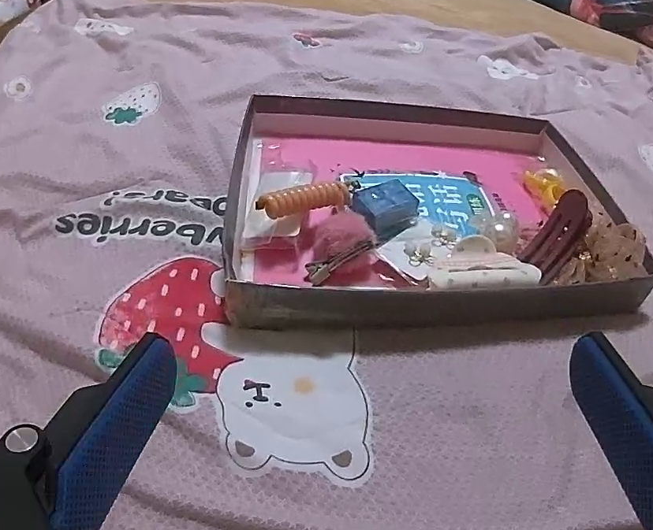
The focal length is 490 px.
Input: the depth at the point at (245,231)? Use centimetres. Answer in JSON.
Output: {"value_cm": 32.9}
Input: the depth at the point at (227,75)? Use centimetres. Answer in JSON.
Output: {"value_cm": 49.9}
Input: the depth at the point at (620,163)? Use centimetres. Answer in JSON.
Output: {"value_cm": 44.0}
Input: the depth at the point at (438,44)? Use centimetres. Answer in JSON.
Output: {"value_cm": 64.7}
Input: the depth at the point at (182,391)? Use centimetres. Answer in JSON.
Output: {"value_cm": 24.0}
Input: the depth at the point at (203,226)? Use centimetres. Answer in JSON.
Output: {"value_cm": 33.7}
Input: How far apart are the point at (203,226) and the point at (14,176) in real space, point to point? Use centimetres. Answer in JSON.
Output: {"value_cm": 17.8}
